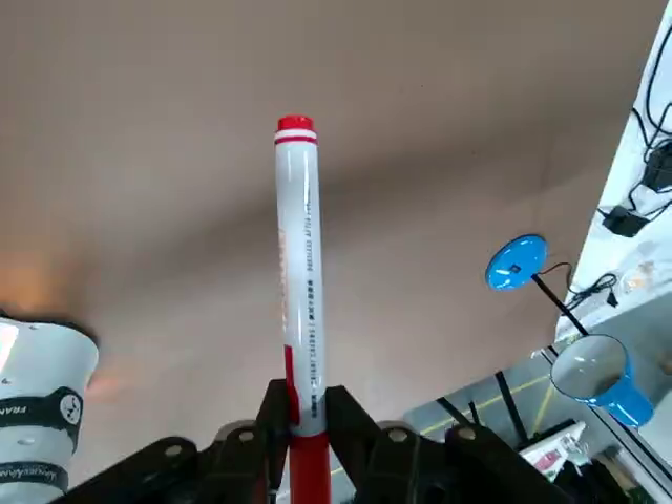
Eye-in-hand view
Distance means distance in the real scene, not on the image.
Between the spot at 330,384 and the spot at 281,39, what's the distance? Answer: 69.7 cm
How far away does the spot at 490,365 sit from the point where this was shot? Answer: 111.4 cm
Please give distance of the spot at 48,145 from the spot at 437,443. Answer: 48.8 cm
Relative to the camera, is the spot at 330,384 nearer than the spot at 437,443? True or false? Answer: false
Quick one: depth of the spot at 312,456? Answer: 14.2 cm
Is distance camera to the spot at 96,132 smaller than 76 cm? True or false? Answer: true
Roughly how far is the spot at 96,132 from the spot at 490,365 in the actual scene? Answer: 105.9 cm
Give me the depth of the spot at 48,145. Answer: 42.3 cm
